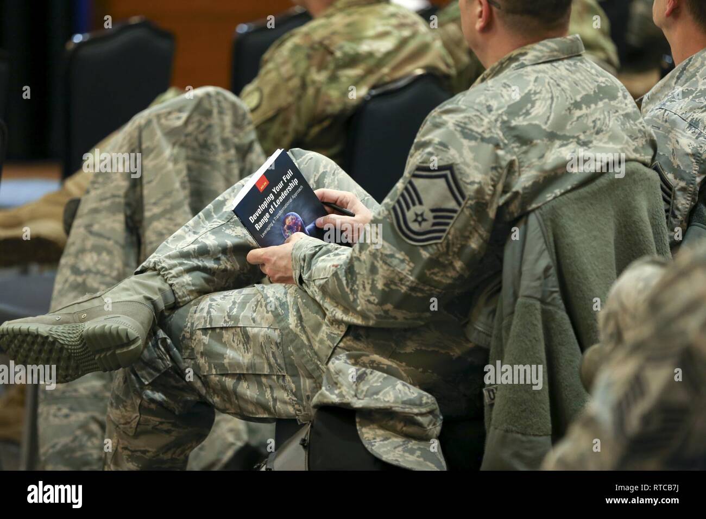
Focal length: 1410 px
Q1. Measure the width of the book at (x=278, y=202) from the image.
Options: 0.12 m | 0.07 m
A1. 0.12 m

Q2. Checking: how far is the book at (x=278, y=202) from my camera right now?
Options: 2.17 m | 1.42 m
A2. 2.17 m

